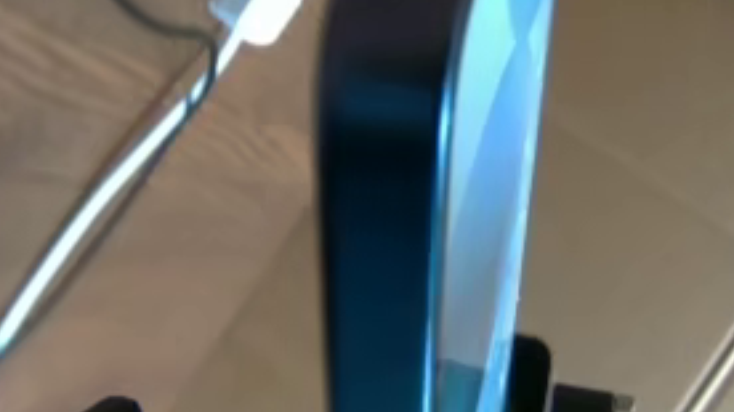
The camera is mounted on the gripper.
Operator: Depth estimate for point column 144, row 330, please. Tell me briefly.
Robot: From the viewpoint of this photo, point column 144, row 330 is 73.6 centimetres away.
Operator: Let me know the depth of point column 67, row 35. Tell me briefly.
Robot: Point column 67, row 35 appears at a camera distance of 40.2 centimetres.
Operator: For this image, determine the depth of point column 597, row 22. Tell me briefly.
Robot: From the lens, point column 597, row 22 is about 88.0 centimetres away.
